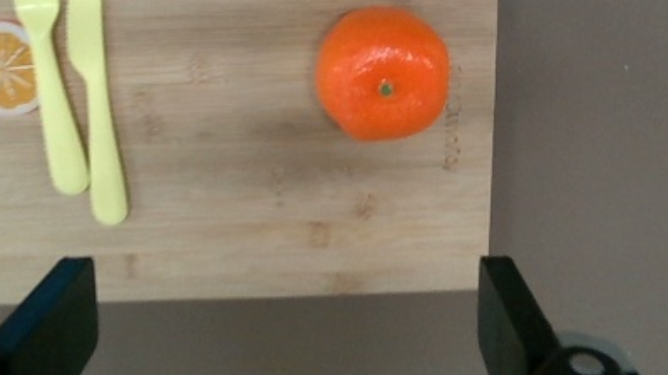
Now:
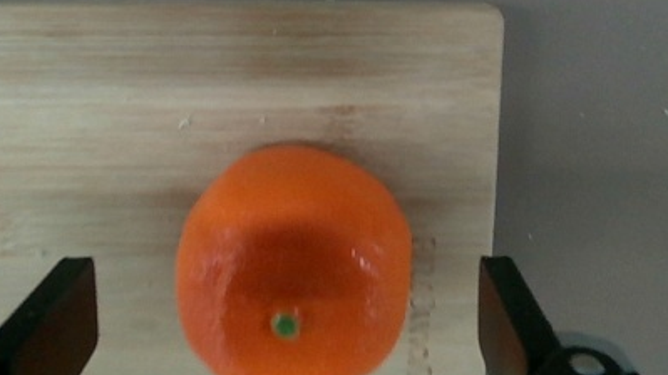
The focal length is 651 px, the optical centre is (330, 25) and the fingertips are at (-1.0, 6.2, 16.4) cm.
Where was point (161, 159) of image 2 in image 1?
[296, 21]
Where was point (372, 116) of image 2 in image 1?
out of view
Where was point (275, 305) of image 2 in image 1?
[380, 80]
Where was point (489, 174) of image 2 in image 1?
[492, 26]
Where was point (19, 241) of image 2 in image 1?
[211, 74]
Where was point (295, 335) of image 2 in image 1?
[391, 95]
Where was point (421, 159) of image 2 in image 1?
[451, 17]
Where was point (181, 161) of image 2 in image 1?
[308, 22]
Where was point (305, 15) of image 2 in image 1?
out of view
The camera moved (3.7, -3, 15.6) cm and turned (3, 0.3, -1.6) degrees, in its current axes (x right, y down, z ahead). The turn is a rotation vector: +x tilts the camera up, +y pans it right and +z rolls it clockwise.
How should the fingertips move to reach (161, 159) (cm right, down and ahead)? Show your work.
Same point in image 1: (296, 21)
Lens distortion: small
Corrected for the turn = (296, 21) rotated by (-3, -0.3, 1.6) degrees = (292, 54)
Shift in x = 292 − 161 = 131 px
Pixels from centre = 292 − 330 = -38 px
Depth = (focal length × move right − pixels from centre × move ahead) / shift = (651 × 3.7 − (-38) × 15.6) / 131 = (2408.7 − (-592.8)) / 131 = 3001.5 / 131 = 22.9 cm
Right of the camera = (x − centre x) × depth / focal length = (161 − 330) × 22.9 / 651 = -5.9 cm
Down from the camera = (y − centre y) × depth / focal length = (159 − 25) × 22.9 / 651 = 4.7 cm
Offset = (right, down, depth) − fingertips = (-5.9, 4.7, 22.9) − (-1.0, 6.2, 16.4) = (-4.9, -1.5, 6.5) cm
Would the fingertips close on that exact spot? no
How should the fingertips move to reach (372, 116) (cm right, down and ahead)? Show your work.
Same point in image 1: out of view, so can't triangulate
Depth ≈ 23.1 cm
Right of the camera = (x − centre x) × depth / focal length = (372 − 330) × 23.1 / 651 = 1.5 cm
Down from the camera = (y − centre y) × depth / focal length = (116 − 25) × 23.1 / 651 = 3.2 cm
Offset = (right, down, depth) − fingertips = (1.5, 3.2, 23.1) − (-1.0, 6.2, 16.4) = (2.5, -3.0, 6.7) cm
Would the fingertips close on that exact spot? no
